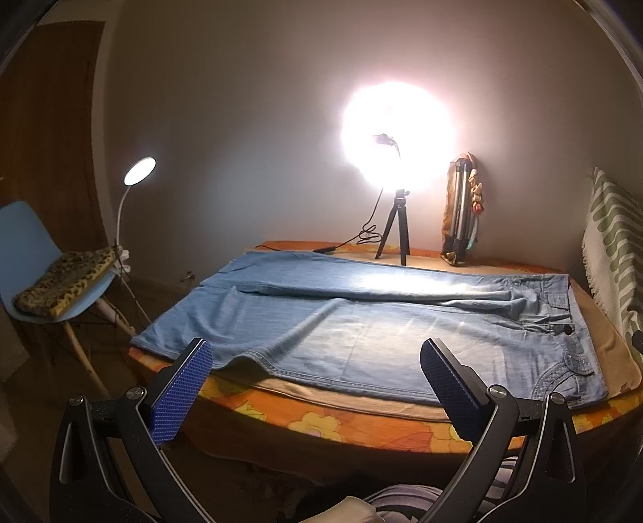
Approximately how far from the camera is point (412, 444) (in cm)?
21.1

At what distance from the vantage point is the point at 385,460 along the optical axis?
0.216 m

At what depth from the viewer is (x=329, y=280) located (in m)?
0.569

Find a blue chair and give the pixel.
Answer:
(36, 258)

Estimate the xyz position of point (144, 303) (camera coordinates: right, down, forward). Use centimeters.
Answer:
(-95.2, 20.2, 111.9)

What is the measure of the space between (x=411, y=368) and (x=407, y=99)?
0.660m

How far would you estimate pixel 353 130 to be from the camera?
0.643 metres

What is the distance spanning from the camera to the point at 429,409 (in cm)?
24.7

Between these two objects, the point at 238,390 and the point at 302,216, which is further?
the point at 302,216

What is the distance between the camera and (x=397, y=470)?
0.218 metres

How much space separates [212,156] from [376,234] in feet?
2.178

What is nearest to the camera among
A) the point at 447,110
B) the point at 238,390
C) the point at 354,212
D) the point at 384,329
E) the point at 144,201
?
the point at 238,390

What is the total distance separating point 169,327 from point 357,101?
29.08 inches

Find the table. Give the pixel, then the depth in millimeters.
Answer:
(362, 431), 237 millimeters

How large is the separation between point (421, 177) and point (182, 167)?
91.1cm

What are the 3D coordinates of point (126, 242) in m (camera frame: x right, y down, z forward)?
(-1.208, -0.154, 1.222)

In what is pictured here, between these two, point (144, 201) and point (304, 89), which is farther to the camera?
point (144, 201)

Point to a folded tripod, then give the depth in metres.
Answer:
[460, 217], 0.589 metres

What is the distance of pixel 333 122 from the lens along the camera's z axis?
65.0cm

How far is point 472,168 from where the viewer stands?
541 mm
